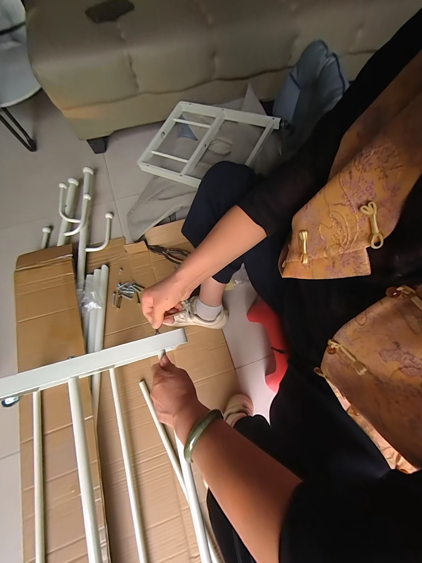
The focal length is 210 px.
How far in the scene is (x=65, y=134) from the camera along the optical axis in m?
1.00

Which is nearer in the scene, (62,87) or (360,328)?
(360,328)

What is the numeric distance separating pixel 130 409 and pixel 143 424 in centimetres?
6.0

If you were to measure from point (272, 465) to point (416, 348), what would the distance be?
178mm

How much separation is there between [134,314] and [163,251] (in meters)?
0.26

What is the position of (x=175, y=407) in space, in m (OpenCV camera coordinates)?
(-0.052, 0.186, 0.312)

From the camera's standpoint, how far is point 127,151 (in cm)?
105.5

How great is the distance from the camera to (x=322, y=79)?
61.3cm

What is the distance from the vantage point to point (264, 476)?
202 millimetres

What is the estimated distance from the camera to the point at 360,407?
0.716 feet

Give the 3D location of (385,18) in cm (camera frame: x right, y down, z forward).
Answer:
(68.3, -103.2, 82.8)

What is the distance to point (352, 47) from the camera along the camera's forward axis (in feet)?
2.81

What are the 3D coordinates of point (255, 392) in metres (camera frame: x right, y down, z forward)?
(0.141, 0.355, 0.675)

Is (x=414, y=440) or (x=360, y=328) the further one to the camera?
(x=360, y=328)

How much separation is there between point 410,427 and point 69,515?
31.04 inches

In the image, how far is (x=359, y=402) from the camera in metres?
0.22

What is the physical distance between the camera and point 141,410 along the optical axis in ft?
2.17

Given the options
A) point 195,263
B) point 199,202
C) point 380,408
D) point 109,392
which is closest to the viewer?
point 380,408

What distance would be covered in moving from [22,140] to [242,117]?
0.99 meters

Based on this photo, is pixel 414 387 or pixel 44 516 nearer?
pixel 414 387

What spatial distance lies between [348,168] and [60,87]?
96.3 cm

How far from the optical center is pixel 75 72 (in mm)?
651

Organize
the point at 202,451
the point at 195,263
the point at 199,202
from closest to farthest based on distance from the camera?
1. the point at 202,451
2. the point at 195,263
3. the point at 199,202
